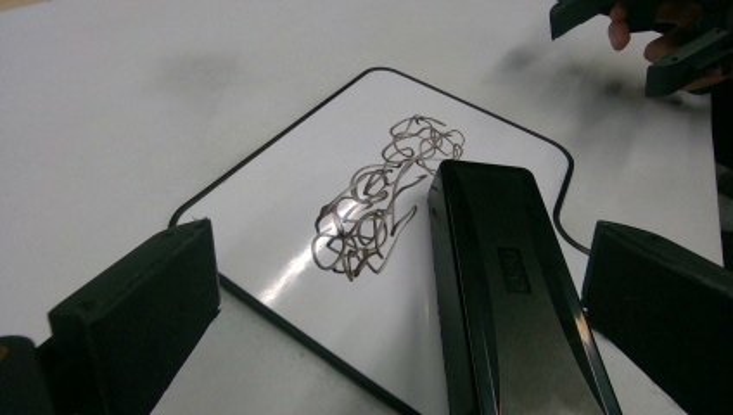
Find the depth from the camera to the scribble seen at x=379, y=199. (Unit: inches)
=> 8 inches
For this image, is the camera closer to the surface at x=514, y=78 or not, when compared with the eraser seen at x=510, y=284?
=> No
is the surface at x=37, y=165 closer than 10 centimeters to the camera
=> No
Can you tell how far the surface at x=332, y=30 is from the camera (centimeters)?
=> 33 centimeters
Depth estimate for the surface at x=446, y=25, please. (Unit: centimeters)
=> 37 centimeters
